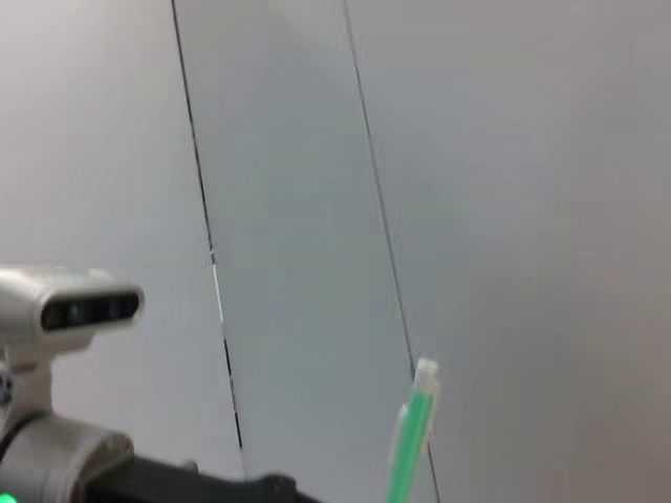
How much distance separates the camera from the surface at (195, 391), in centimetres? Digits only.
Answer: 98.0
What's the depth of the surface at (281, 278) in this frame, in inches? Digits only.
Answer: 35.5
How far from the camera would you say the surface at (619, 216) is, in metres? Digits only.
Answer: 0.529
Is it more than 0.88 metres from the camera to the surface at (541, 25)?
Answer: No.
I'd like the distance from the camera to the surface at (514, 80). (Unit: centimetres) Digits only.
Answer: 59.6
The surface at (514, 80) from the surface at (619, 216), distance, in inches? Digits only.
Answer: 6.4
